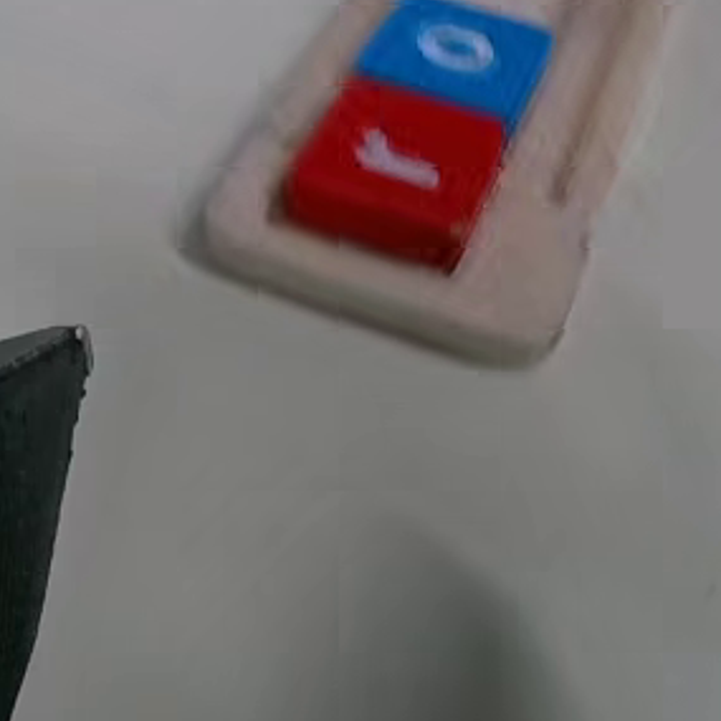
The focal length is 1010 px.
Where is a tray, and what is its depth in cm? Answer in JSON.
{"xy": [590, 160], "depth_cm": 17.4}
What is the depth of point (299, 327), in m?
0.15
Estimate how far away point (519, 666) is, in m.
0.12
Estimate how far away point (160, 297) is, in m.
0.15
